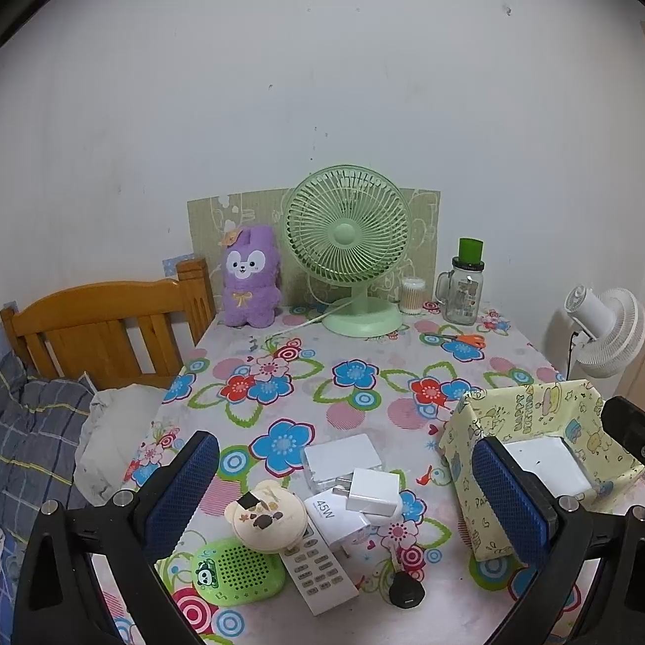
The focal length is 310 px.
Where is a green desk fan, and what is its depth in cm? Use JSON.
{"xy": [347, 220], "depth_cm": 45.6}
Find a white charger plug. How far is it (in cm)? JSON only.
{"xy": [371, 491], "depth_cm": 25.9}
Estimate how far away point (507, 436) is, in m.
0.328
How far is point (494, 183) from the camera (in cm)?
62.6
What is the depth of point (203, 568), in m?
0.213
